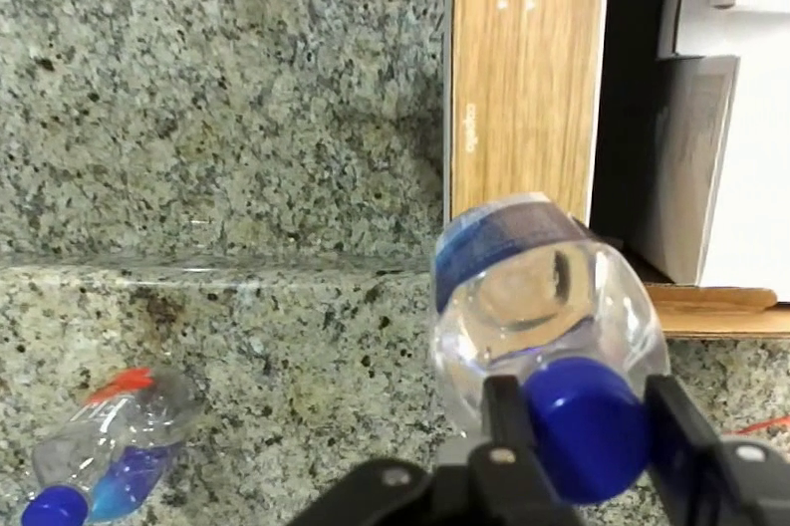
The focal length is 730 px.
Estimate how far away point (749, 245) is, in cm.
43.8
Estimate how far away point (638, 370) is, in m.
0.181
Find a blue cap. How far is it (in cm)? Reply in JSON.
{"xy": [592, 426], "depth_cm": 15.8}
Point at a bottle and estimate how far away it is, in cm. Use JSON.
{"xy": [543, 305], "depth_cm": 19.0}
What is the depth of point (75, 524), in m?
0.415
